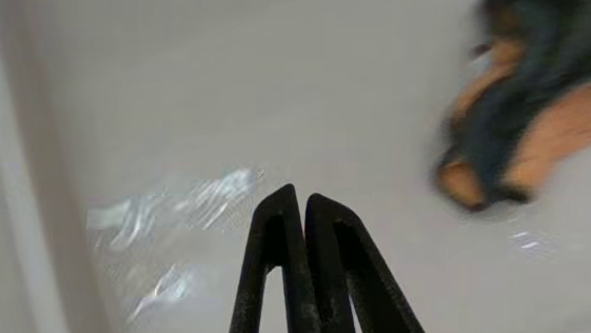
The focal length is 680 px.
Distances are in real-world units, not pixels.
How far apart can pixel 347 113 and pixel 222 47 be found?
0.087 metres

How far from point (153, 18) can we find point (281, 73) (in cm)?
9.1

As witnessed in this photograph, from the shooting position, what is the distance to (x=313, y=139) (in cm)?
39.6

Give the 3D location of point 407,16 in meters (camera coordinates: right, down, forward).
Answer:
(0.066, -0.088, 0.420)

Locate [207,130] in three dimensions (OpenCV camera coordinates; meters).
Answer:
(-0.053, -0.021, 0.403)

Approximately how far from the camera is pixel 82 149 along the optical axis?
15.81 inches

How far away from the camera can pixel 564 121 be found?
362 mm

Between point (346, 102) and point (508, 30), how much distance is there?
0.095m

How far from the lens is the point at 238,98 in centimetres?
40.9

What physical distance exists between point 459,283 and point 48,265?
0.211 meters

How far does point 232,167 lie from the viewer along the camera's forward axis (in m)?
0.394

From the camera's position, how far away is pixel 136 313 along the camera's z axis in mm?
366

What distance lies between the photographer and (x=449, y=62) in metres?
0.407

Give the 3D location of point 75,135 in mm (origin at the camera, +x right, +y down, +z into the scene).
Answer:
(-133, -18, 405)

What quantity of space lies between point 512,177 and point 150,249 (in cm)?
19.8

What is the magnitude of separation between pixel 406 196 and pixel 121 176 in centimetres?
16.4

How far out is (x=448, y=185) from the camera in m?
0.376

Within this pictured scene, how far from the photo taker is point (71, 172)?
0.395 m
